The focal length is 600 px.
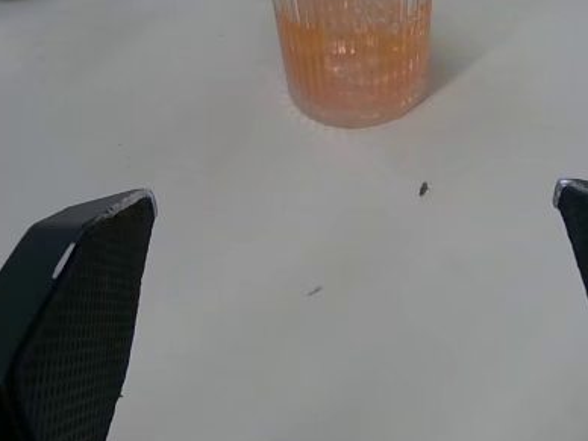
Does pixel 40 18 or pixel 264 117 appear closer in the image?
pixel 264 117

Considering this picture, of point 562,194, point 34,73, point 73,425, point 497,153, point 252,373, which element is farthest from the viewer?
point 34,73

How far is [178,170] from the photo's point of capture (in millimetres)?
258

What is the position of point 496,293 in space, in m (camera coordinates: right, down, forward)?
(0.070, 0.025, 0.208)

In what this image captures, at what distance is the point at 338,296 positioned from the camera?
0.700 feet

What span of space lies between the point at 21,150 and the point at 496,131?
214mm

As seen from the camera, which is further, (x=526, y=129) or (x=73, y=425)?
(x=526, y=129)

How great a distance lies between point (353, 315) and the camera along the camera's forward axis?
8.20 inches

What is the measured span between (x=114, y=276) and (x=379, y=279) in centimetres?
14.4

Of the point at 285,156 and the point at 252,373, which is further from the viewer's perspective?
the point at 285,156

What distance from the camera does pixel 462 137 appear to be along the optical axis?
0.833ft

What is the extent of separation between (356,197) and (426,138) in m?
0.045

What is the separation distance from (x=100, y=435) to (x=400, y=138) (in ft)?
0.663

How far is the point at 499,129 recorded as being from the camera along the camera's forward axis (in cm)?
25.5

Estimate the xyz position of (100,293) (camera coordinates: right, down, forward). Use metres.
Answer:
(-0.025, 0.009, 0.078)

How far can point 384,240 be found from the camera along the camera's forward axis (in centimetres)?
22.6

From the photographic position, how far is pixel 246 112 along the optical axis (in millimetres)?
276

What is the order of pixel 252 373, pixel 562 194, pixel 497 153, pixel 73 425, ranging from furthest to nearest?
pixel 497 153 → pixel 252 373 → pixel 562 194 → pixel 73 425

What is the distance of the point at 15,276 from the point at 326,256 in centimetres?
16.2

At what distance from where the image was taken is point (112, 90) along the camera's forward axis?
29.3 centimetres

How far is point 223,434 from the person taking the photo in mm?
188

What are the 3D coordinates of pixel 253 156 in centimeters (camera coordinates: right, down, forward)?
(-1.8, -2.8, 25.9)

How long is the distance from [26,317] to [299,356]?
146 mm
